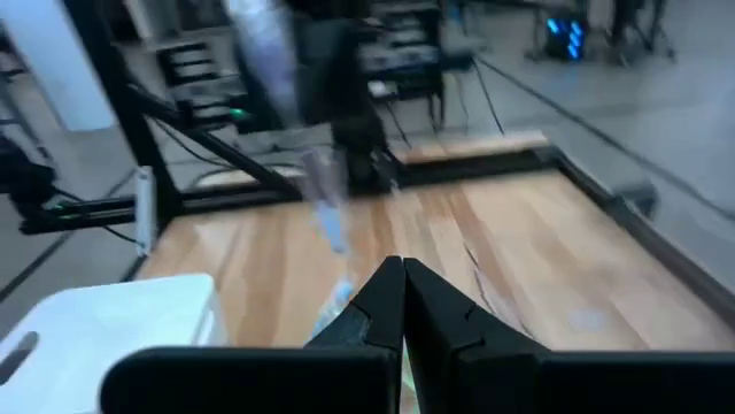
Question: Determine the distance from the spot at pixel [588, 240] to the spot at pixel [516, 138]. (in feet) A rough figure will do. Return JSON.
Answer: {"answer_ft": 1}

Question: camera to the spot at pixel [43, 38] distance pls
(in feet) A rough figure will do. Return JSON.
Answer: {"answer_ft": 11}

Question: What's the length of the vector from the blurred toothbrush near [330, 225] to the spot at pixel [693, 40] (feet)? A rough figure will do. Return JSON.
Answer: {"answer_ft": 21}

